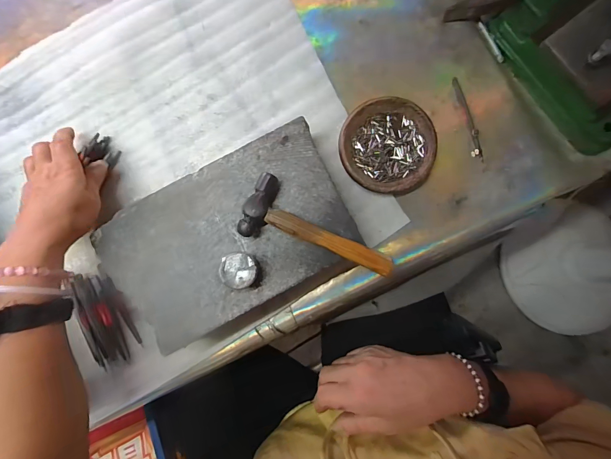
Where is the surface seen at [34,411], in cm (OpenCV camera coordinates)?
(-21.2, 14.2, 25.2)

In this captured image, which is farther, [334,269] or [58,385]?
[334,269]

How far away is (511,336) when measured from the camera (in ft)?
2.96

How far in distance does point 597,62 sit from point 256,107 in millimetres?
393

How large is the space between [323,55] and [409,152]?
166 mm

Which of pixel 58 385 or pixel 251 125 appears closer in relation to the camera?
pixel 58 385

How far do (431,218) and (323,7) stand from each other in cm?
30.0

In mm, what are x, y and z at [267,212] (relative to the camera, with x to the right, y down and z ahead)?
(-37, -17, 315)

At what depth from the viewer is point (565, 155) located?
1.322ft

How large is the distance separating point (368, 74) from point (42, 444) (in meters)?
0.49

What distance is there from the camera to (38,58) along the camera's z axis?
39.4 cm

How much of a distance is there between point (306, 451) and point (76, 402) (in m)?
0.23

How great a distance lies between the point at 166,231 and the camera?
12.82 inches

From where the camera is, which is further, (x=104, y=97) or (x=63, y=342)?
(x=104, y=97)

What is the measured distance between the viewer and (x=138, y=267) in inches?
12.60

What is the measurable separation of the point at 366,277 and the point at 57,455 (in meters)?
0.32

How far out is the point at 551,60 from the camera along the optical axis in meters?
0.38

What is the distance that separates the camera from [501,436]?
27.6 cm

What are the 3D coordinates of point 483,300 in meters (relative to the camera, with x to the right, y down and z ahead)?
(0.498, 0.197, 0.898)

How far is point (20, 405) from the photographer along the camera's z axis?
24.7 cm

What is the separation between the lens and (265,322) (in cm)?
37.5
